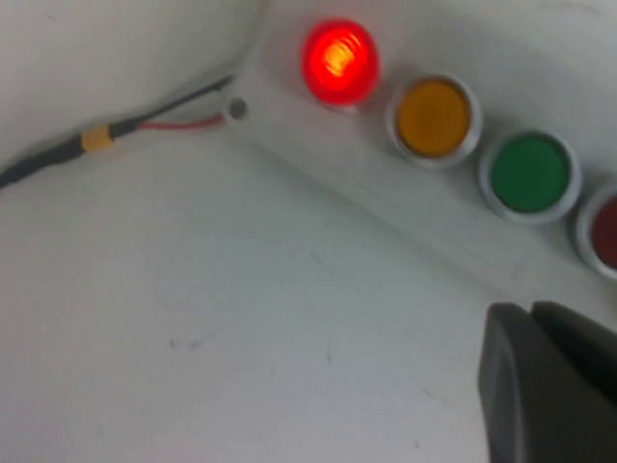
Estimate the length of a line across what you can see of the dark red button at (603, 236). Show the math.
Physical size: about 1.8 cm
Opposite edges: (603, 205), (603, 262)
Size in the image = 262 - 205 = 57 px
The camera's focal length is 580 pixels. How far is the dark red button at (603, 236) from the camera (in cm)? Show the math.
Depth = focal length * physical size / size in the image = 580 * 1.8 / 57 = 18.3 cm
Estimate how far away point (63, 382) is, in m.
0.314
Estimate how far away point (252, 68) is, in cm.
21.6
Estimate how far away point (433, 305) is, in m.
0.272
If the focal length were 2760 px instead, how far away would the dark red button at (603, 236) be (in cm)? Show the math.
Depth = focal length * physical size / size in the image = 2760 * 1.8 / 57 = 87.2 cm
